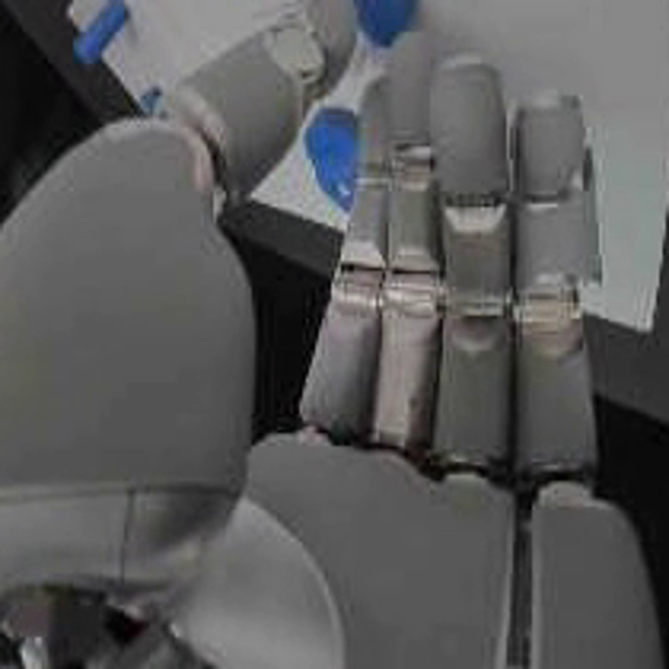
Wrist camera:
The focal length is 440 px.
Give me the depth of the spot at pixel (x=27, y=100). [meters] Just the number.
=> 0.548
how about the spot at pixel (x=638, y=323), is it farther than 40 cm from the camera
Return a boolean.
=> False
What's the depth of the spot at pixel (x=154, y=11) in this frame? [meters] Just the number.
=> 0.201
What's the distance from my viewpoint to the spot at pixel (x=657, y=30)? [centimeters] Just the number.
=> 8.3
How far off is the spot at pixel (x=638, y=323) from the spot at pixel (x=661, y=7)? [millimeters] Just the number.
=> 136
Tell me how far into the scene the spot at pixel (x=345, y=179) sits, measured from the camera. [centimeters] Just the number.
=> 19.8
